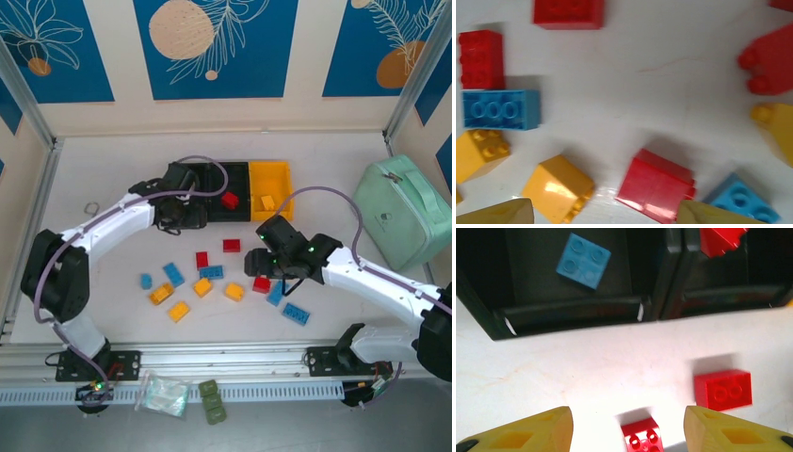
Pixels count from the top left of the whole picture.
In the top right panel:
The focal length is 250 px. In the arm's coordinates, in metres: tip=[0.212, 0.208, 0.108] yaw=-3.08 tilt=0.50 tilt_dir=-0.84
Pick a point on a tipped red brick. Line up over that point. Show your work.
Tipped red brick: at (656, 186)
Going straight down, the gripper lands at: (638, 169)
Error right in the picture ≈ 0.011 m
Error up in the picture ≈ -0.010 m
Picture right, in the arm's axes = (cos(yaw), sin(yaw)) = (cos(-3.08), sin(-3.08)) = (-0.998, -0.062)
Picture up, in the arm's axes = (-sin(yaw), cos(yaw)) = (0.062, -0.998)
Move = error right · picture right + error up · picture up = 0.011 · (-0.998, -0.062) + (-0.010) · (0.062, -0.998) = (-0.012, 0.009) m
Goal = tip + move = (0.212, 0.208) + (-0.012, 0.009) = (0.200, 0.217) m
Distance to move = √((-0.012)² + 0.009²) = 0.015 m
Lined up before moving (within 0.02 m)? 0.015 < 0.02, so yes
